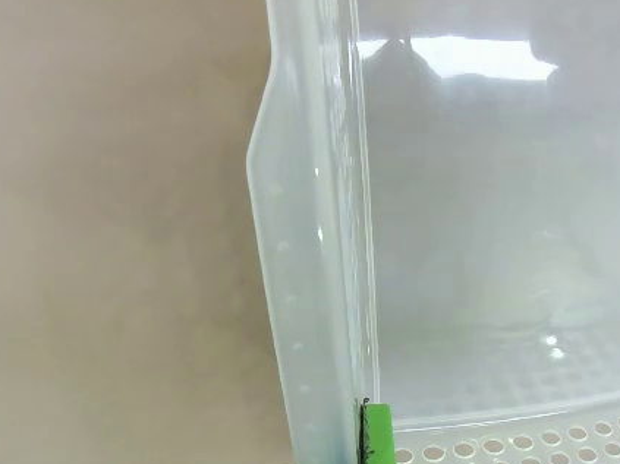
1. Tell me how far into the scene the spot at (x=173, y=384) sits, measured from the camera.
198 mm
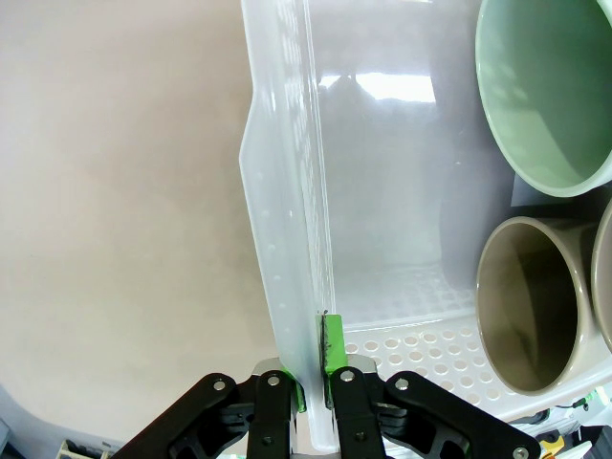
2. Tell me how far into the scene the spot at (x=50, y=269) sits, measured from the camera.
190 mm
